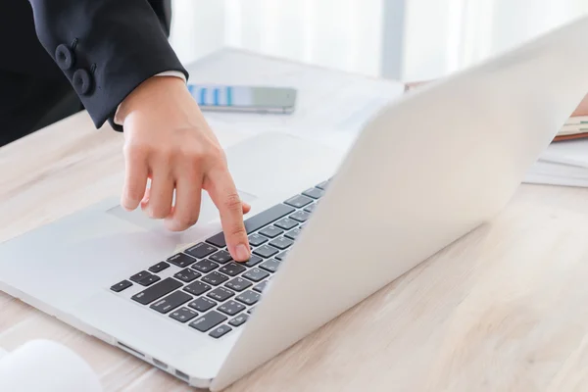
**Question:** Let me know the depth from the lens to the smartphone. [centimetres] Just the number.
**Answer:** 142.2

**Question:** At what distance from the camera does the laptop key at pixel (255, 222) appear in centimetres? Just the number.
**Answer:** 112.3

